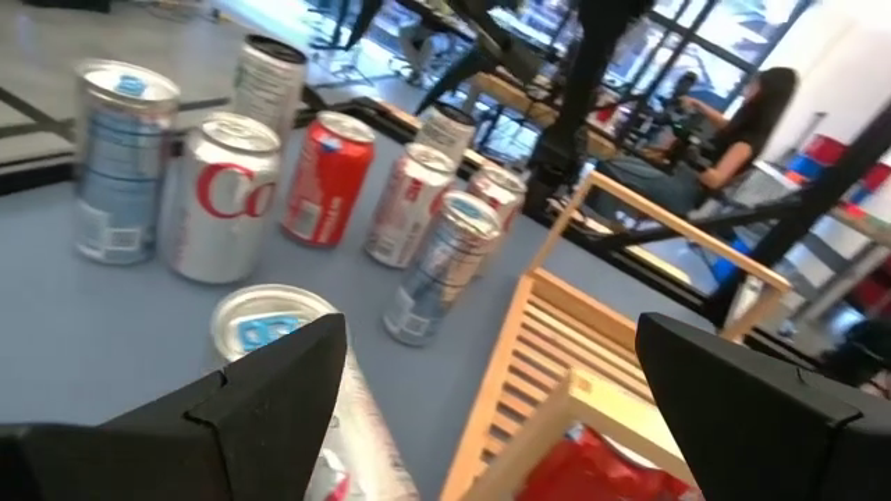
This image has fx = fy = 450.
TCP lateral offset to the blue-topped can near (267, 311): left: 8.6 centimetres
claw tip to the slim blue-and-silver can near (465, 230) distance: 23.5 centimetres
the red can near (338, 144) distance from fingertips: 32.2 centimetres
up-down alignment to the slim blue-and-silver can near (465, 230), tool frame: down: 4.3 centimetres
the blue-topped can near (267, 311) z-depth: 18.6 centimetres
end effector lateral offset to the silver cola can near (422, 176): left: 3.8 centimetres
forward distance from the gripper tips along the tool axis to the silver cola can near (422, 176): 33.3 centimetres
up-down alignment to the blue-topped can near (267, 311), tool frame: down: 3.0 centimetres
